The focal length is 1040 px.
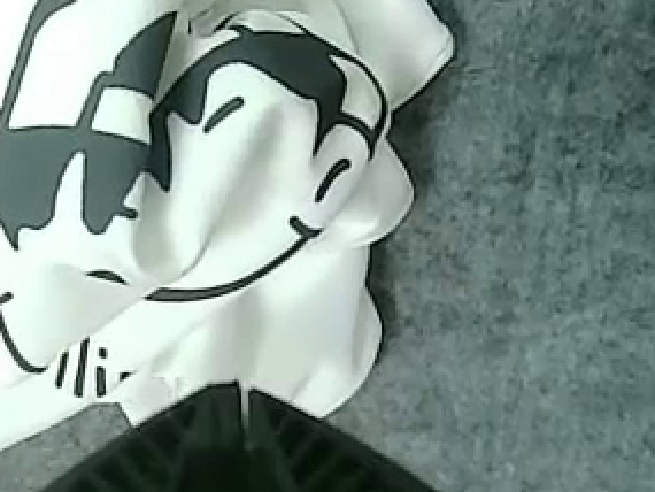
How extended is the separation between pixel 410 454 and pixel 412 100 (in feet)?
0.30

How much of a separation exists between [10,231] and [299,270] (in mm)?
73

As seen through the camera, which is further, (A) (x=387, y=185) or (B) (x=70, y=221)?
(A) (x=387, y=185)

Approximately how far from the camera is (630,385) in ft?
0.85

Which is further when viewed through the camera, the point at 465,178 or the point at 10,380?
the point at 465,178

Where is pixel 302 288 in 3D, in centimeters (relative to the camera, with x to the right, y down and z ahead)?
(-0.6, 1.0, 25.1)

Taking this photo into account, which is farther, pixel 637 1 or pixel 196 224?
pixel 637 1

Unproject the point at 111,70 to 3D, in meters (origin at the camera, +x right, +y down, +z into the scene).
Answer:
(-0.039, -0.032, 0.188)

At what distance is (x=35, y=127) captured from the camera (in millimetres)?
195

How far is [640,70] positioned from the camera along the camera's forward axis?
0.838ft

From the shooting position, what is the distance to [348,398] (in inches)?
10.11

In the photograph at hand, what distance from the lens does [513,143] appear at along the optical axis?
0.859ft

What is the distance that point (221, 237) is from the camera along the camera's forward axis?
0.21 metres

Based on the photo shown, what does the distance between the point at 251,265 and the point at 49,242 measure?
4.5 centimetres

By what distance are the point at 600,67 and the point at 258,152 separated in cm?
10.1

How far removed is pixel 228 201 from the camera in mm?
204

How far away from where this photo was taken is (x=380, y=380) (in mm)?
272
